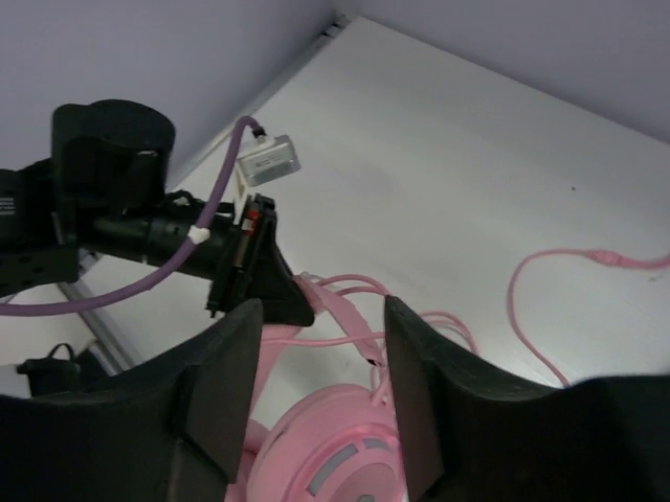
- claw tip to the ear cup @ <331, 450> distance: 12 centimetres
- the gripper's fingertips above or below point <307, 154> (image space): below
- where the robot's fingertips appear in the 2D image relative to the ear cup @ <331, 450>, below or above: above
